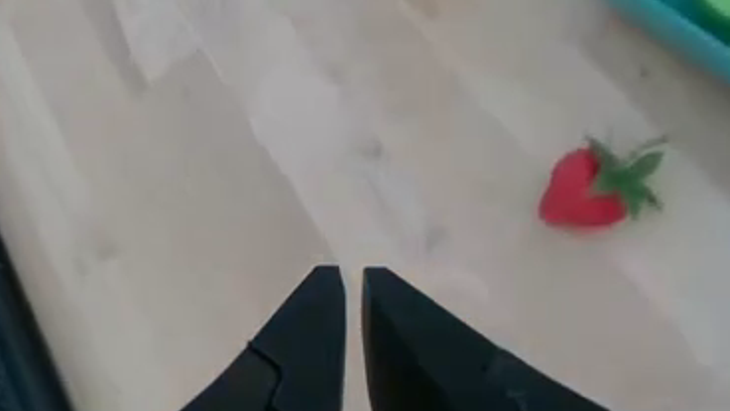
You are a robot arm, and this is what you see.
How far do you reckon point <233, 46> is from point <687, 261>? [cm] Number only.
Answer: 23.1
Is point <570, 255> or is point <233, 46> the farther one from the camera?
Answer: point <233, 46>
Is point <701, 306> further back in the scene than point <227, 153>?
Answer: no
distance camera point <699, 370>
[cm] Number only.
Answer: 25.4
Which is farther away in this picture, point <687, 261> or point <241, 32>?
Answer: point <241, 32>
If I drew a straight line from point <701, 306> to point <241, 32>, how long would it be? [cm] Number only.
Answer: 24.4
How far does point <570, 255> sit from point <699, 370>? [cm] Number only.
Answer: 6.1
